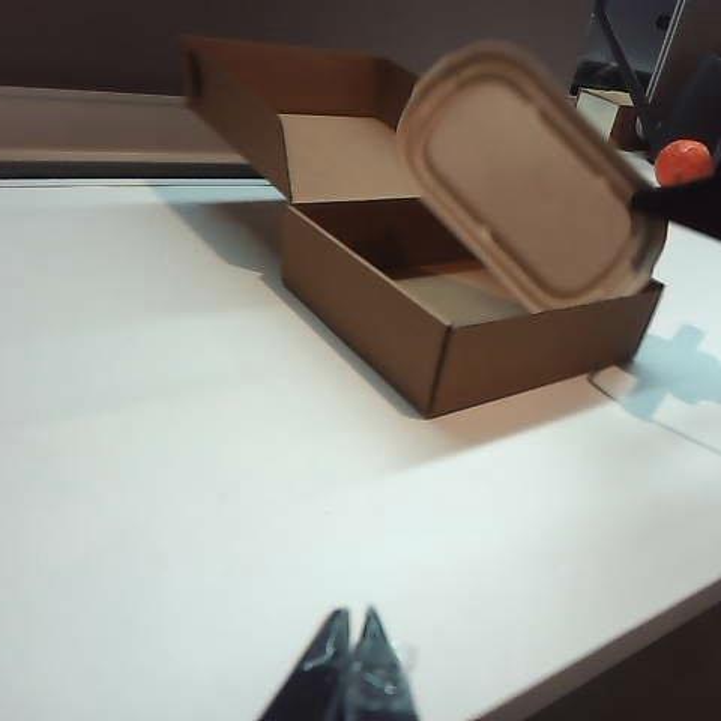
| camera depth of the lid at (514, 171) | 47 cm. |
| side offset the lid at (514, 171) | Right by 7 cm. |
